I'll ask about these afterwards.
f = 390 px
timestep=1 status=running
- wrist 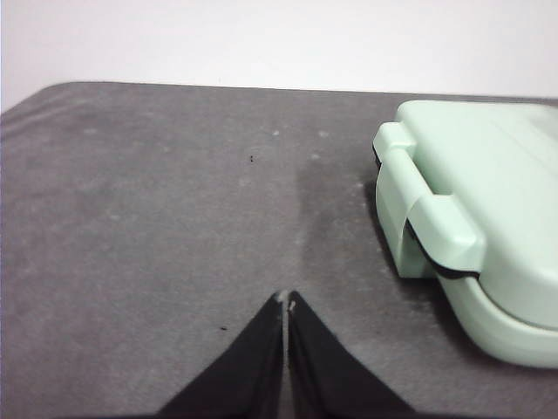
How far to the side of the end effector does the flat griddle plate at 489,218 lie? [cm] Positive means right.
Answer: +11.1
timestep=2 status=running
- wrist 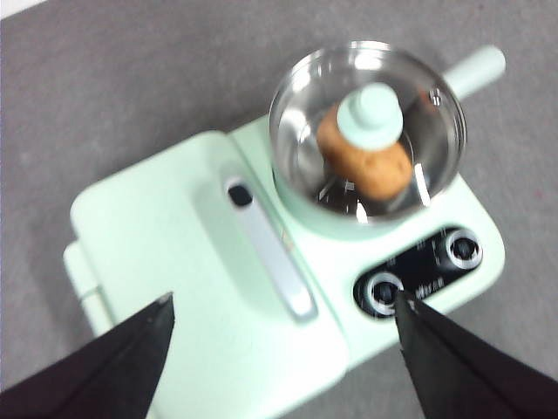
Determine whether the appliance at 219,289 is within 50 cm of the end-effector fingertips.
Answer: yep
